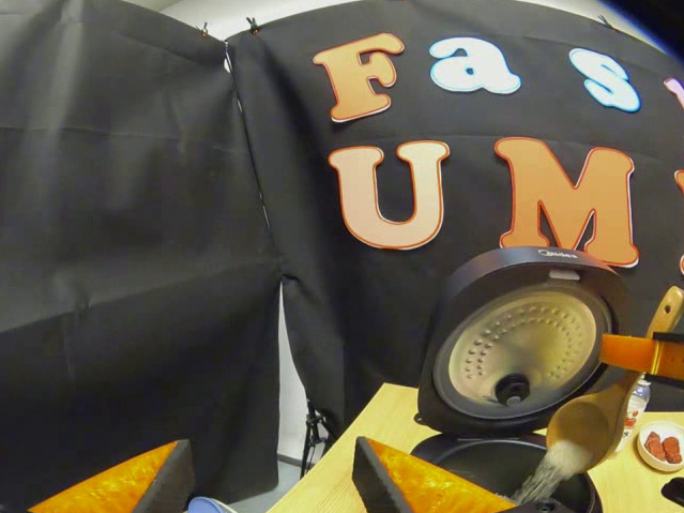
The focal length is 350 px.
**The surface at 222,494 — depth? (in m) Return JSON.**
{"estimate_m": 0.951}

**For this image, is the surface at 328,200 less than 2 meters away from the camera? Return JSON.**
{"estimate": true}

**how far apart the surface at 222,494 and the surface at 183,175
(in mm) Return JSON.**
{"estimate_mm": 1287}

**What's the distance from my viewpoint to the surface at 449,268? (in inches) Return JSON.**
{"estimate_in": 33.8}

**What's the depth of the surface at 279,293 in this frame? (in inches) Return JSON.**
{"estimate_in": 44.1}

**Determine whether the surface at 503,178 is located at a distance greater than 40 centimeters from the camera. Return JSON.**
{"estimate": true}

